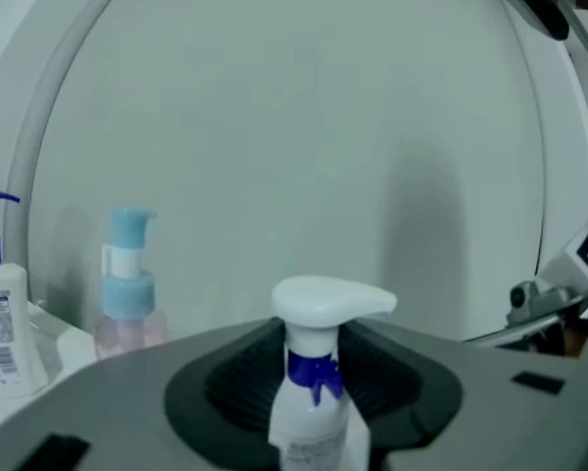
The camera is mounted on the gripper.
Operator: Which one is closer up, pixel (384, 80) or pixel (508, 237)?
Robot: pixel (384, 80)
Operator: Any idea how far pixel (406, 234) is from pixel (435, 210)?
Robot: 94 mm
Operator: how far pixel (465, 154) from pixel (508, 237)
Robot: 290 mm
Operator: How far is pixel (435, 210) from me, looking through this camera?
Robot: 386 mm
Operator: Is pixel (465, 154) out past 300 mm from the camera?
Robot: yes
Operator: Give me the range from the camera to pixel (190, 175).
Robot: 339 mm
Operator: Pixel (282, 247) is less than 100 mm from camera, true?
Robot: no
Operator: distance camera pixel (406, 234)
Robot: 383 mm
